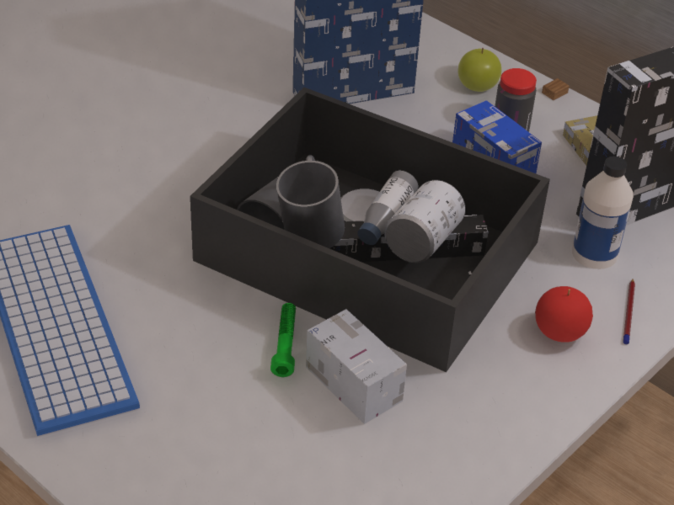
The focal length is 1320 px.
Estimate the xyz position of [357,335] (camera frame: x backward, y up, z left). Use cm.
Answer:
(-167.8, -10.5, -2.6)

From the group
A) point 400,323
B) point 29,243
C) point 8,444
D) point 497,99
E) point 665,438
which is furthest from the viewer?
point 665,438

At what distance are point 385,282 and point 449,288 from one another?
183mm

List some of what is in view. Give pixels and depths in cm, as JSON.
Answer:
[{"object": "keyboard", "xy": [60, 333], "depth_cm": 173.7}, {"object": "jar", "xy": [516, 95], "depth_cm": 204.4}]

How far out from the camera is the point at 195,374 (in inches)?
67.44

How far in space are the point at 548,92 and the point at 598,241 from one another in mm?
415

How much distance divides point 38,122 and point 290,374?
66.8 centimetres

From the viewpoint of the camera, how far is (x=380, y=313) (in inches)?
68.15

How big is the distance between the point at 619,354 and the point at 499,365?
0.545 ft

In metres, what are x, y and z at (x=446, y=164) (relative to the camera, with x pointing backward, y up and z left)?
(-1.917, 0.127, -0.158)

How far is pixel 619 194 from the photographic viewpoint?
1.811 metres

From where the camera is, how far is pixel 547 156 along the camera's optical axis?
2.080 metres

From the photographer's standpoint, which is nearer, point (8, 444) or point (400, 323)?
point (8, 444)

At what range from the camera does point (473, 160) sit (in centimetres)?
188.6

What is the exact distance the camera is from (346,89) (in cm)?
213.7

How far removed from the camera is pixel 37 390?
1.660 metres

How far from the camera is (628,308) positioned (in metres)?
1.824

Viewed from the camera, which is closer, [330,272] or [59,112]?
[330,272]
